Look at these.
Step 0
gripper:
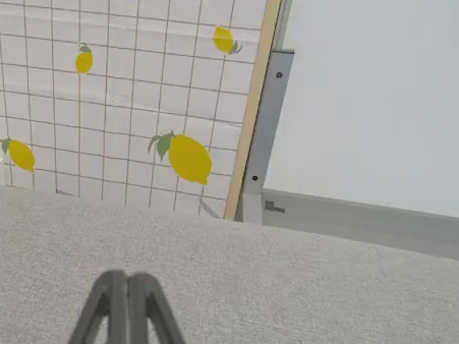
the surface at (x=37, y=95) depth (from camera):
92 centimeters
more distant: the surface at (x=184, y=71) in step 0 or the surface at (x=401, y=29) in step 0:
the surface at (x=401, y=29) in step 0
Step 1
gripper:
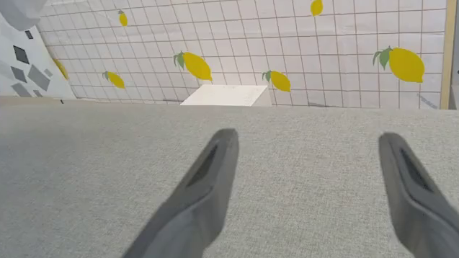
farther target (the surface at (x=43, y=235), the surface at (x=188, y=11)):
the surface at (x=188, y=11)
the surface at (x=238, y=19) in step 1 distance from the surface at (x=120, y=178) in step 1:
68 centimeters
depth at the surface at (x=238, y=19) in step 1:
94 centimeters
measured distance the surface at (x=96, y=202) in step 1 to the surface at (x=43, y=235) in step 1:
5 centimeters
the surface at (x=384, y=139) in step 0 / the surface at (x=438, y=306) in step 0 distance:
78 centimeters
